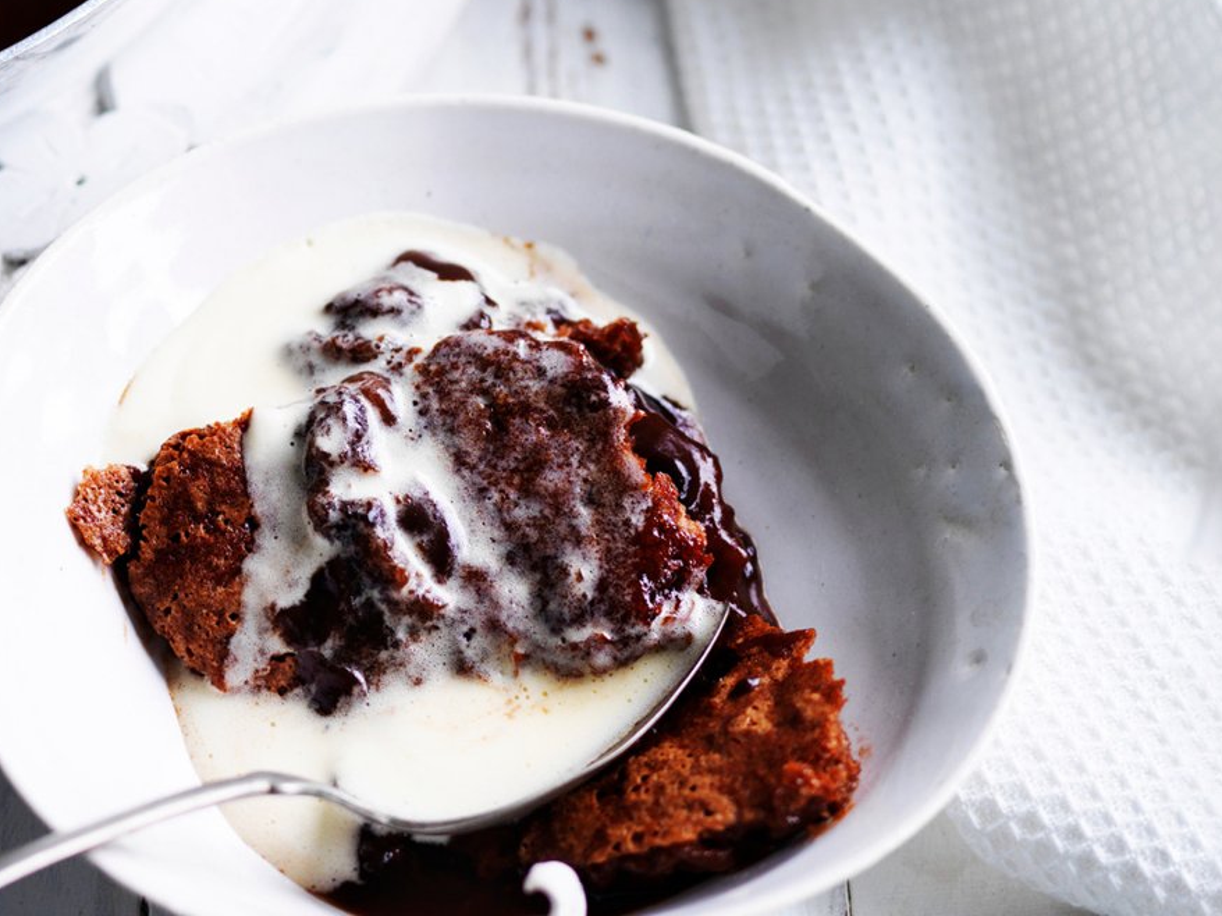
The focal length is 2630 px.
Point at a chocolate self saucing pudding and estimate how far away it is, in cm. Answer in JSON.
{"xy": [457, 574], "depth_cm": 39.0}
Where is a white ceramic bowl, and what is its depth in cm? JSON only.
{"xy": [668, 249], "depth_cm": 43.6}
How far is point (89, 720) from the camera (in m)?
0.383
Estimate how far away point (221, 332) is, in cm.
42.5
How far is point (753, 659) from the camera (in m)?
0.391
